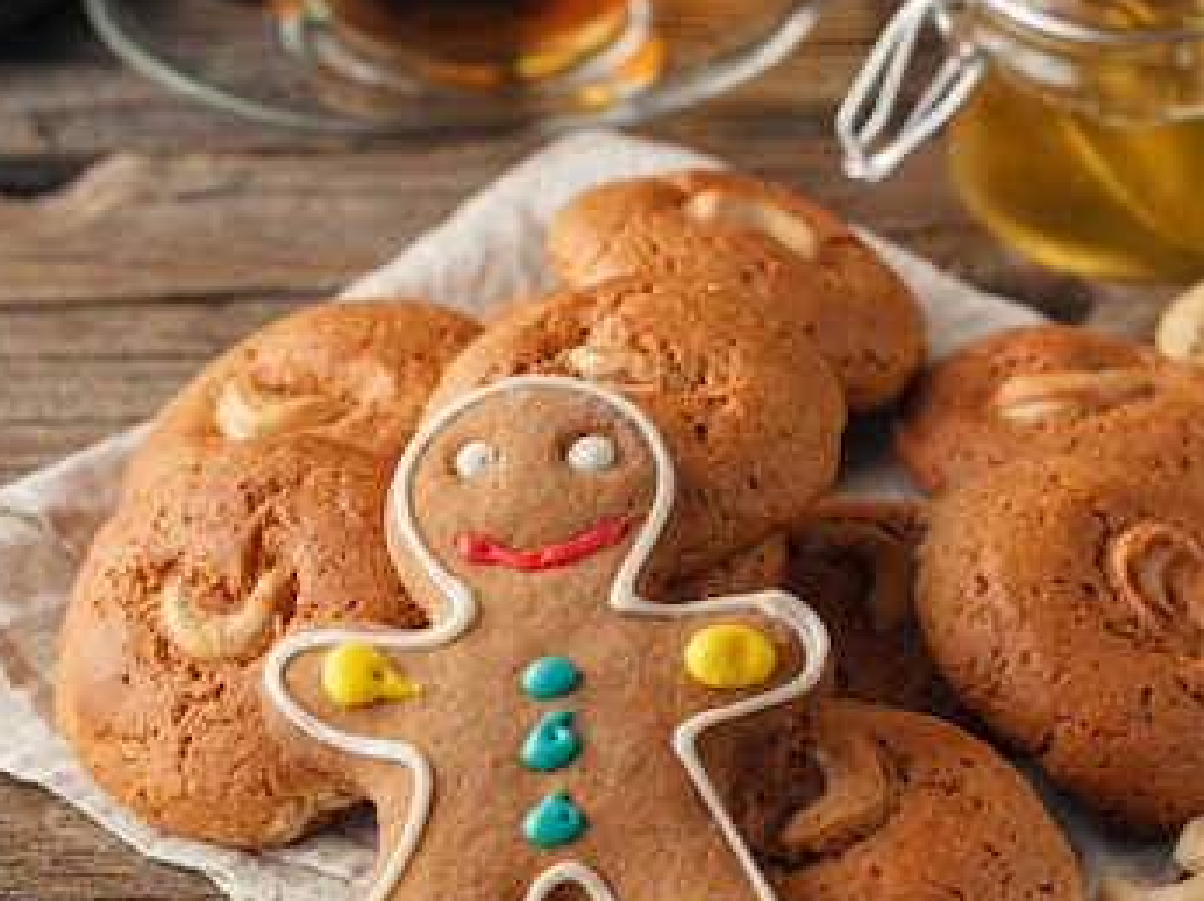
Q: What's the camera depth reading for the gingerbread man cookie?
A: 58.7 centimetres
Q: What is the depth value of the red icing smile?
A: 60.3 centimetres
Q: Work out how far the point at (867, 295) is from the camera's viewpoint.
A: 70.3 centimetres
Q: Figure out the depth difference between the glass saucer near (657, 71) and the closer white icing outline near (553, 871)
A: 25.9 centimetres
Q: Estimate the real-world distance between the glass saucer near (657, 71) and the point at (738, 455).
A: 23.5 centimetres
